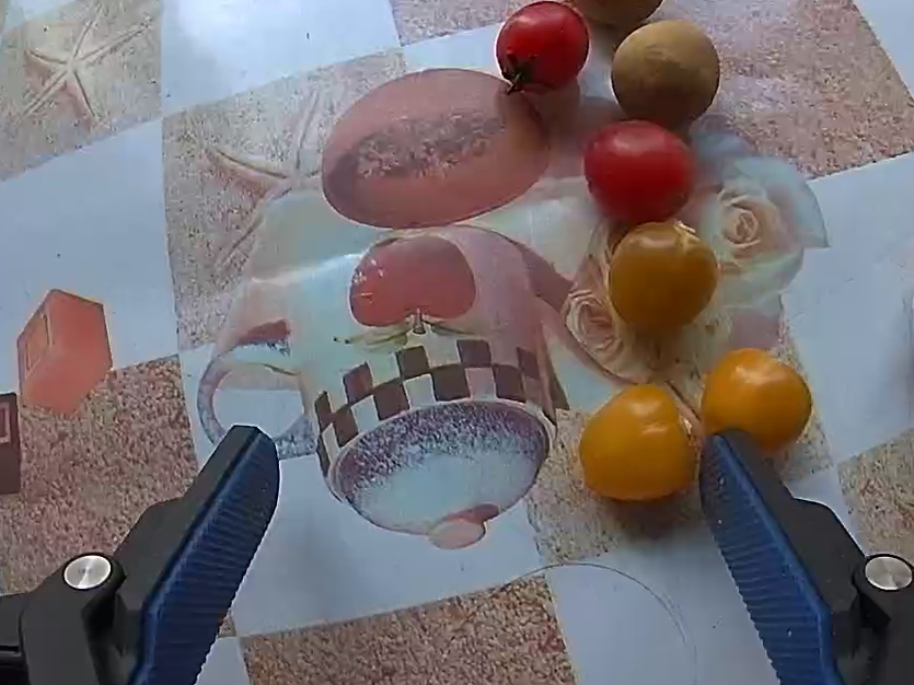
How far are the yellow tomato @ (635, 448) and the tan fruit @ (666, 68) from each other? Round it. Say it as you would aloud.

Eight centimetres.

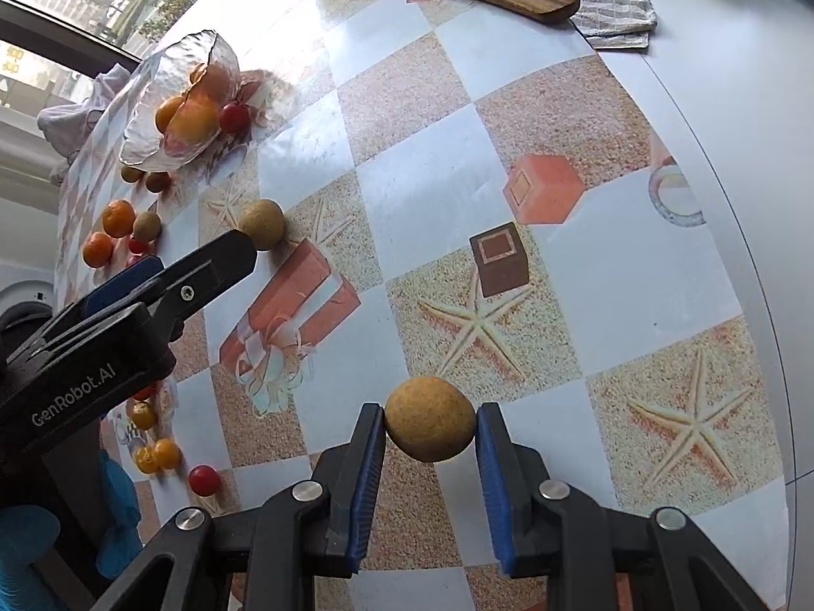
How far are the red cherry tomato @ (236, 117) and the round tan fruit @ (429, 416) from each other? Round it. Say it as you would aloud.

Twenty-four centimetres.

